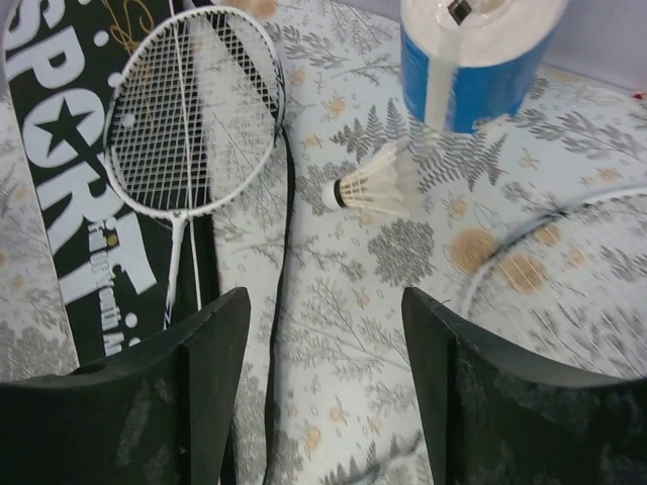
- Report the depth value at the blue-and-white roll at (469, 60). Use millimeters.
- roughly 260 millimeters
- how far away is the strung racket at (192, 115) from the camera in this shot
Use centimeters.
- roughly 42.0 centimeters
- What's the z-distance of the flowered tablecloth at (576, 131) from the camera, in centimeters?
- roughly 33.3 centimeters
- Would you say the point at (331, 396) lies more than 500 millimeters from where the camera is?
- no
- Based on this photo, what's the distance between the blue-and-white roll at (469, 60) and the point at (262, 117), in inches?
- roughly 8.6 inches
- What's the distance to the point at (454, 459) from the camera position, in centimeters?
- roughly 9.2 centimeters
